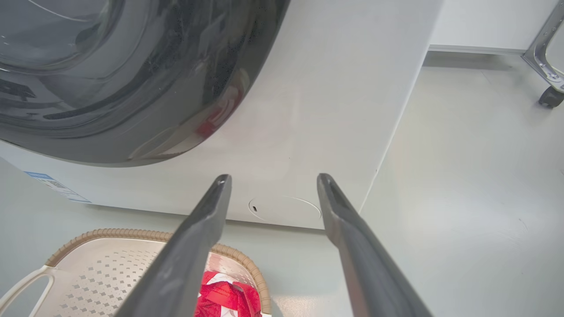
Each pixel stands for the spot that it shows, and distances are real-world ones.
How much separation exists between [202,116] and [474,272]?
41.9 cm

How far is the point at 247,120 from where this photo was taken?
0.205 metres

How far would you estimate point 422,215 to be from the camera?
0.373 metres

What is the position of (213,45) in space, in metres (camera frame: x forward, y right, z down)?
(0.139, -0.044, -0.084)

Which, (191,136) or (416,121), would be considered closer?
(191,136)

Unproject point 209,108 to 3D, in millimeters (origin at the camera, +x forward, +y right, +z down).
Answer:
(180, -59, -55)

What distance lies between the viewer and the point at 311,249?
36.3 centimetres

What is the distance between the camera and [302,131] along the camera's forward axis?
0.208m

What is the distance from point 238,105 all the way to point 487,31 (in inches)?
31.86

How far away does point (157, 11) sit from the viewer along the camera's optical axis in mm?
134

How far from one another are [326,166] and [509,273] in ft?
1.073

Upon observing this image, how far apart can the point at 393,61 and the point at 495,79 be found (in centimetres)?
71.4

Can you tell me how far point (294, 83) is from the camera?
0.556 feet

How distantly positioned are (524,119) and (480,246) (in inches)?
15.37

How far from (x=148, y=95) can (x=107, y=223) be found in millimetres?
411

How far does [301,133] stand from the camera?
8.24 inches

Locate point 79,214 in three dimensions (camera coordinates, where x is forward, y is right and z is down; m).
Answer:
(0.468, -0.449, 0.087)

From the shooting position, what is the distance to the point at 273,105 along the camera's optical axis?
0.617ft

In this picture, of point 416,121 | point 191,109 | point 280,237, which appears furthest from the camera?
point 416,121

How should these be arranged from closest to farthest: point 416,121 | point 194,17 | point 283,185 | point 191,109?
1. point 194,17
2. point 191,109
3. point 283,185
4. point 416,121

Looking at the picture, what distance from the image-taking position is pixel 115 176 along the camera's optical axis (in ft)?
1.044

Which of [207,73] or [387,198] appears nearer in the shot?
[207,73]

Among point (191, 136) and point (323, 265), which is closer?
point (191, 136)
